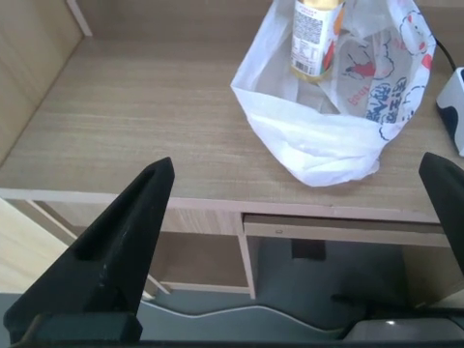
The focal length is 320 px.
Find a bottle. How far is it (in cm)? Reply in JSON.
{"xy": [318, 43], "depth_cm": 45.1}
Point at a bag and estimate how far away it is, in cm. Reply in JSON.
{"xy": [327, 125], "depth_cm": 35.7}
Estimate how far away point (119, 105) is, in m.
0.48
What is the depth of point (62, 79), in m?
0.51
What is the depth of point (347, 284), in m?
1.02
